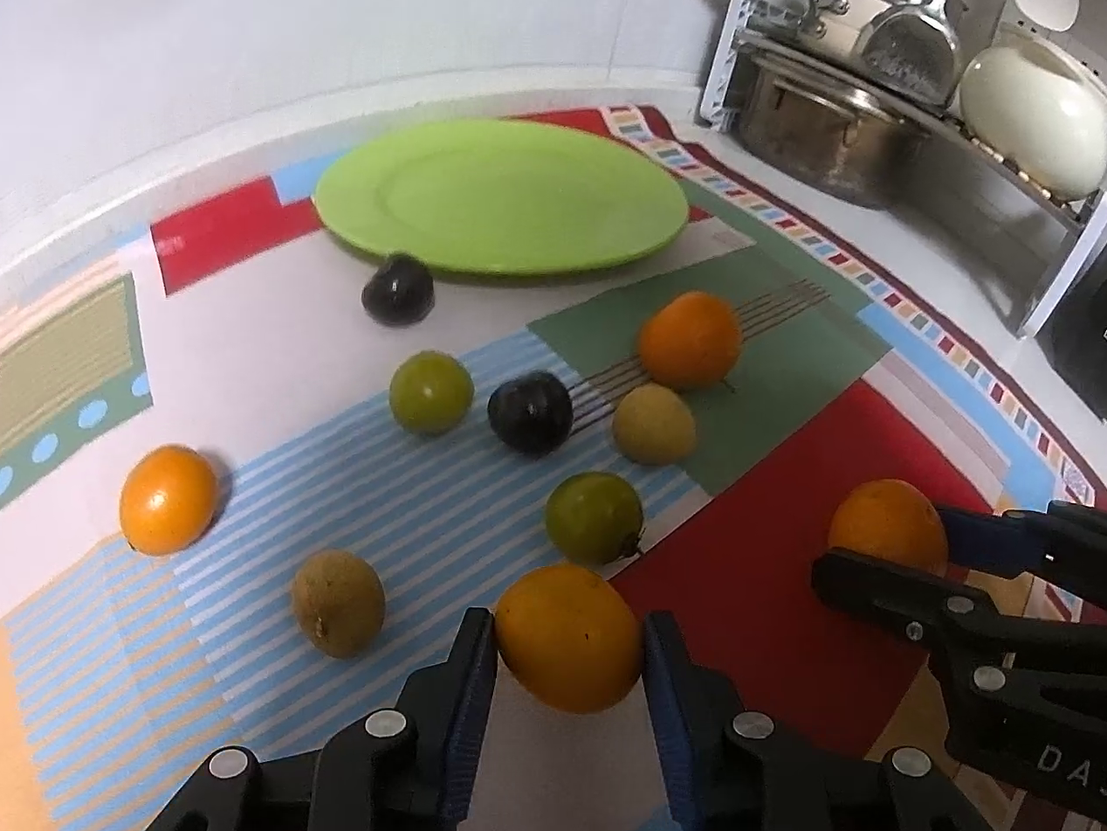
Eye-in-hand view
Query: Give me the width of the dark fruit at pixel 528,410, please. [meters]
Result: 0.027 m
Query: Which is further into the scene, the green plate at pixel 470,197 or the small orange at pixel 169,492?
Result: the green plate
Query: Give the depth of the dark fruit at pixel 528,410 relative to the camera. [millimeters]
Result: 169 mm
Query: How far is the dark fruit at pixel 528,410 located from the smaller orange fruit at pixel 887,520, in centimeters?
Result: 11.4 cm
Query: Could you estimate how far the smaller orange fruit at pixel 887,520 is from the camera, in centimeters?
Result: 13.4 cm
